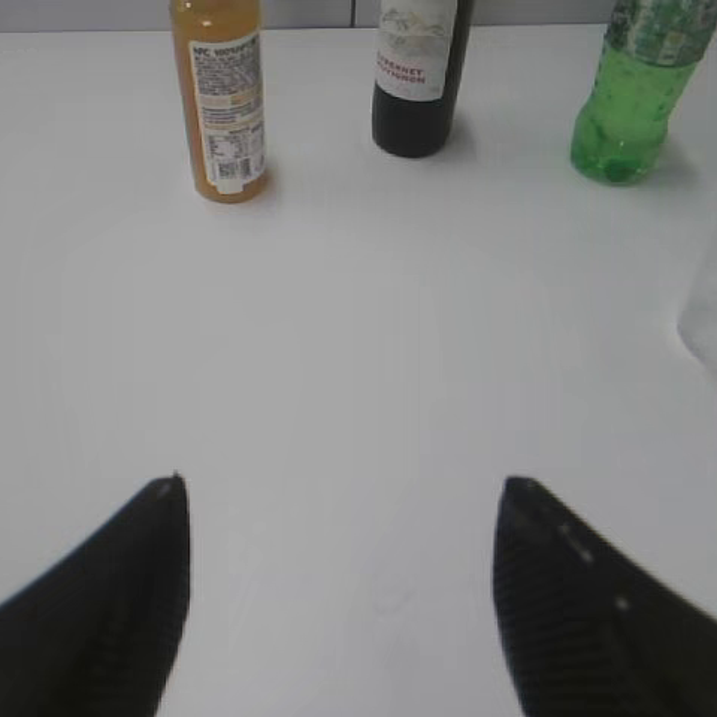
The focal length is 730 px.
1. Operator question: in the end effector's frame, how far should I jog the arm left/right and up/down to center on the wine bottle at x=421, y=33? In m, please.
It's 0.054 m to the right and 0.089 m up in the gripper's frame.
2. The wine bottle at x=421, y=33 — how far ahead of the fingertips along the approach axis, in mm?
400 mm or so.
